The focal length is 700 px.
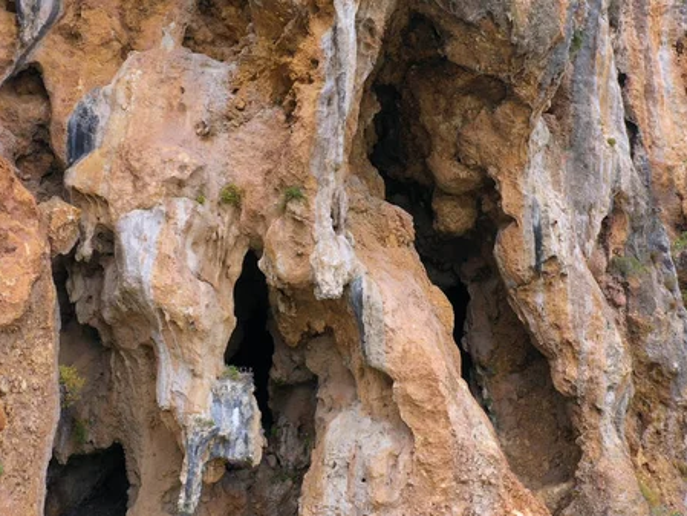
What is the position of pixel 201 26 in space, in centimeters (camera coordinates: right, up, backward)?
(-262, 426, -1304)

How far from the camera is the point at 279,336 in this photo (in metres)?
13.1

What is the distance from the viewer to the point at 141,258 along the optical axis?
34.2 ft

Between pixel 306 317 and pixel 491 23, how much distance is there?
237 inches

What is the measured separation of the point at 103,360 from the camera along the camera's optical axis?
40.6ft

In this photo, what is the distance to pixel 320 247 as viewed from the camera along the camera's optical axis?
35.1 ft

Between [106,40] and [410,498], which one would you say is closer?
[410,498]

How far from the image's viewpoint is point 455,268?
55.0ft

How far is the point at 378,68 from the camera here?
1406 cm

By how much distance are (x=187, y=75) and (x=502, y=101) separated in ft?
19.4

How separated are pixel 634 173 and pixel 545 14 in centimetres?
654

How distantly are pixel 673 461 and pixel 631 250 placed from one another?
4901 millimetres

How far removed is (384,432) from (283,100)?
5.67 m

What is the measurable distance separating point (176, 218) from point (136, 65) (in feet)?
9.64

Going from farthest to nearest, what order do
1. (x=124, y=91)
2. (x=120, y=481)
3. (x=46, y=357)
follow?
(x=120, y=481) > (x=124, y=91) > (x=46, y=357)

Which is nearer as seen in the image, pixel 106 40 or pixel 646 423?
pixel 106 40

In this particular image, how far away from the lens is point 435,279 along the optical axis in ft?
55.9

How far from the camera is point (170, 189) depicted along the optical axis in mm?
11022

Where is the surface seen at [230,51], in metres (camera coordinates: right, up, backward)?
(-2.10, 3.83, -13.11)

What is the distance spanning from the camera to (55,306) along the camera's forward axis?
33.7 ft

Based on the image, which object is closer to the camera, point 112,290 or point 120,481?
point 112,290

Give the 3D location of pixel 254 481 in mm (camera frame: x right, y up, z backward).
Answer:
(-1650, -4161, -13140)

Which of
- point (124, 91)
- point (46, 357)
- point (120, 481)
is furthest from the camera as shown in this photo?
point (120, 481)
